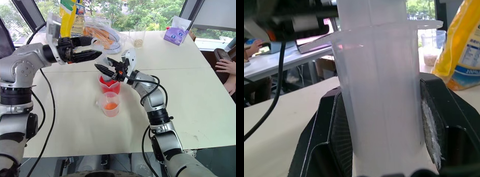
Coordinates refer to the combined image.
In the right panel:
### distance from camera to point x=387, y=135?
Looks like 8.5 cm.

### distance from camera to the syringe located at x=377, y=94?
Looks like 8.0 cm.

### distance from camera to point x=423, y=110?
Looks like 8.5 cm.

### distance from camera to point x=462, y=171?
Looks like 5.8 cm.

